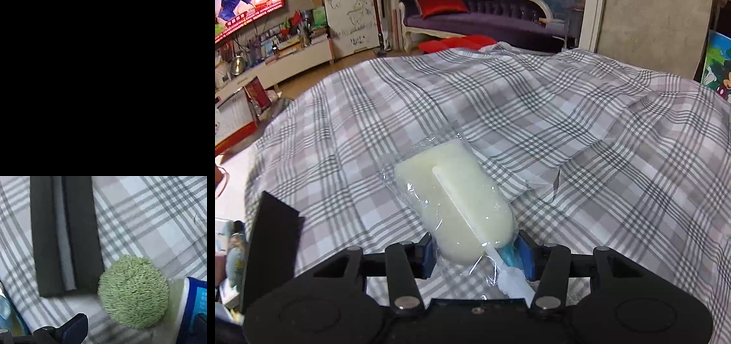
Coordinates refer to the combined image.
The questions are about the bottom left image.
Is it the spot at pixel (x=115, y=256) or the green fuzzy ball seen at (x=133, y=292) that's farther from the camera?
The spot at pixel (x=115, y=256)
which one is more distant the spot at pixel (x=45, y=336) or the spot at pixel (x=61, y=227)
The spot at pixel (x=61, y=227)
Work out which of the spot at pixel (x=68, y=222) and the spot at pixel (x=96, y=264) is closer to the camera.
The spot at pixel (x=68, y=222)
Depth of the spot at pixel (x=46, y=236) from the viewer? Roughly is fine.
0.17 metres
